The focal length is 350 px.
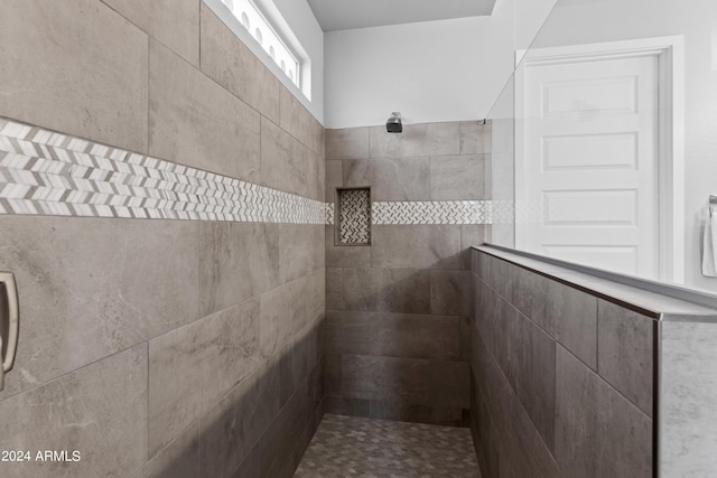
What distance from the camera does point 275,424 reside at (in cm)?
166

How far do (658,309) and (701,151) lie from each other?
0.26 meters

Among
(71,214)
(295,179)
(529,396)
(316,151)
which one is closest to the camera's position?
(71,214)

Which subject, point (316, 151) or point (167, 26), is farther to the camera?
point (316, 151)

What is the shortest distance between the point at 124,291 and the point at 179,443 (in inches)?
19.4

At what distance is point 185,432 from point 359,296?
1.62 m

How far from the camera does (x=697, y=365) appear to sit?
46 centimetres

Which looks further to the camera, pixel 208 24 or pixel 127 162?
pixel 208 24

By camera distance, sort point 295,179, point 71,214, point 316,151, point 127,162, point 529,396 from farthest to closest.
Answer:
point 316,151, point 295,179, point 529,396, point 127,162, point 71,214

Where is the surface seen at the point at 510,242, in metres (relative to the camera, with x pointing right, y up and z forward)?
(0.74, -0.02, 1.70)

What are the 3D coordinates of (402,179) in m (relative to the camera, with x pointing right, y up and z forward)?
(0.31, 0.42, 2.47)

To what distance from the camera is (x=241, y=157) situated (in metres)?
1.33

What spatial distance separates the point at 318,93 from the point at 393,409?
2.31 m

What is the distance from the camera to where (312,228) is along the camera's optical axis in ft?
7.47

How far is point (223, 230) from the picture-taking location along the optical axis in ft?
4.01

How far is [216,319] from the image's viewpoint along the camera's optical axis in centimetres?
117

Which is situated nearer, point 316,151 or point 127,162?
point 127,162

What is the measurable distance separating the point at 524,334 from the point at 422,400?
1.63m

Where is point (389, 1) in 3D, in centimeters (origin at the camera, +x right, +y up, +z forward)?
(20, 154, 225)

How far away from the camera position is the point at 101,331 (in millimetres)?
741

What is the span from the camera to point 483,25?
240 centimetres

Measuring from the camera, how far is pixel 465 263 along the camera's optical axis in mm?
2400

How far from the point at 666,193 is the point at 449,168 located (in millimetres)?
1848
